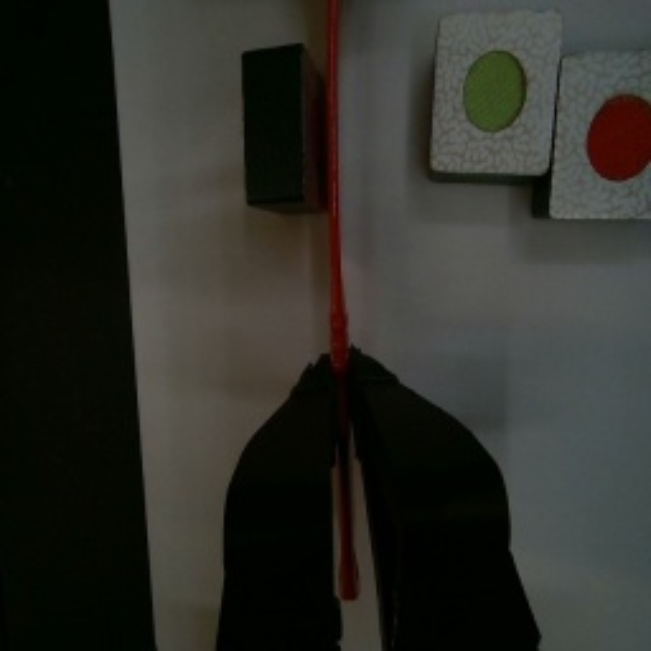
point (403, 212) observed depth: 151 mm
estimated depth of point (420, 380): 156 mm
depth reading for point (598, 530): 150 mm
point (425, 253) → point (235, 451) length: 104 mm
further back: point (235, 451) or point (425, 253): point (235, 451)
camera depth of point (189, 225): 170 mm
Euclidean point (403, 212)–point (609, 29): 80 mm
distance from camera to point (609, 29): 132 mm
